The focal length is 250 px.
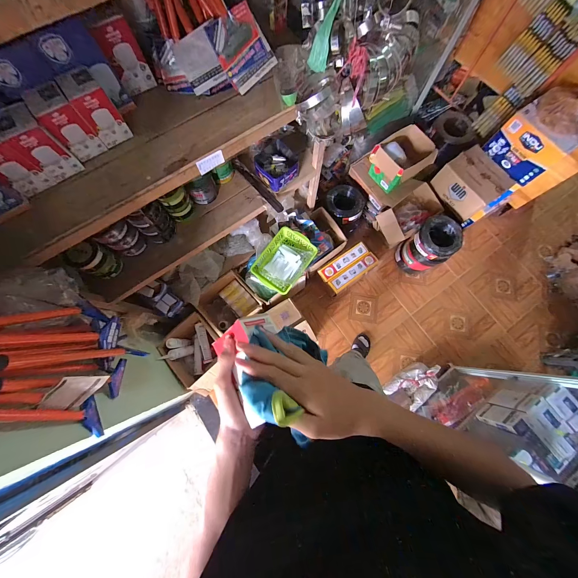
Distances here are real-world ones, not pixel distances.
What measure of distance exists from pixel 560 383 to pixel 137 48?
5.208 ft

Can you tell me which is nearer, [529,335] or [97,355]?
[97,355]

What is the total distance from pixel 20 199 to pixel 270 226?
0.88 meters

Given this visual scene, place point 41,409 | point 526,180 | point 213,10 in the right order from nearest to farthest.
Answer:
point 41,409, point 213,10, point 526,180

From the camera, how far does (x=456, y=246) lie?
125.3 centimetres

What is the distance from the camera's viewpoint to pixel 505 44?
110.9 centimetres

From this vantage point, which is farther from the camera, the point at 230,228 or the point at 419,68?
the point at 419,68

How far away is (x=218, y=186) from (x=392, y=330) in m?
1.18

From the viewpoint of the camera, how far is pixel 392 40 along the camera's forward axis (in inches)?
20.70

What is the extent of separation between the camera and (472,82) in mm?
1657

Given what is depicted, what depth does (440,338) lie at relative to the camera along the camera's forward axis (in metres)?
1.44

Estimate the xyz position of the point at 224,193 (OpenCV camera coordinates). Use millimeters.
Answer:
(-257, -380, 995)

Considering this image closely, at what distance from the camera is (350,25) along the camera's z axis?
1.665 feet

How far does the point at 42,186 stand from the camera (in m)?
0.58

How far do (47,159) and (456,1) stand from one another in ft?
5.09

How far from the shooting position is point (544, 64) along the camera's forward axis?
1.04 meters

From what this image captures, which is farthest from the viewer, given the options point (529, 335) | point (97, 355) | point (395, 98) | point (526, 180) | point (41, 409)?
point (529, 335)

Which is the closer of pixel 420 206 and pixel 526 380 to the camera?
pixel 526 380

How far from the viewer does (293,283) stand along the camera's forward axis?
1213mm

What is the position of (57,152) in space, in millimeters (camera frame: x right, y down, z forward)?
(-507, -300, 552)

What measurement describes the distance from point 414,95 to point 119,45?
1.39 meters

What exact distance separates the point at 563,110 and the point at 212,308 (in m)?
1.73

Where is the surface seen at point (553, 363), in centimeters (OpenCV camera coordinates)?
(149.6, 42.2, 140.0)
